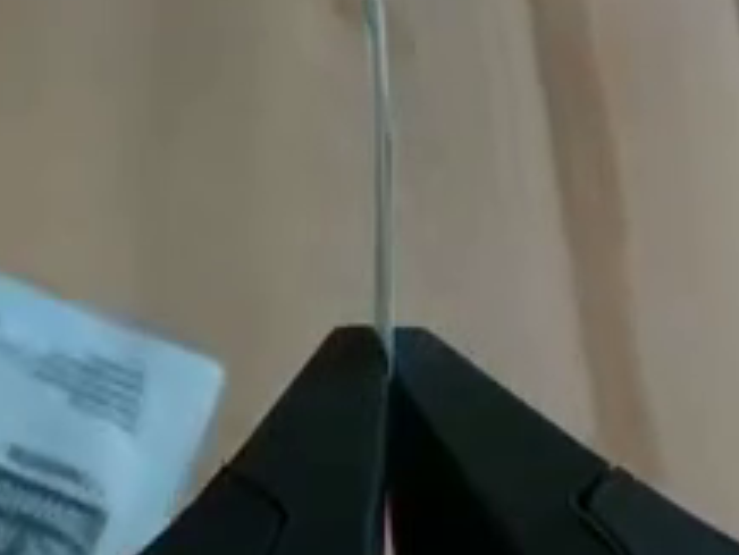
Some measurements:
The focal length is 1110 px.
Comparing the thin white packet at [376, 103] and the point at [257, 502], the smaller distance from the camera belongs to the point at [257, 502].
The z-distance from the camera to the point at [423, 86] is 19.4 cm.
Judging by eye, the point at [342, 223] is 18.4 cm from the camera.
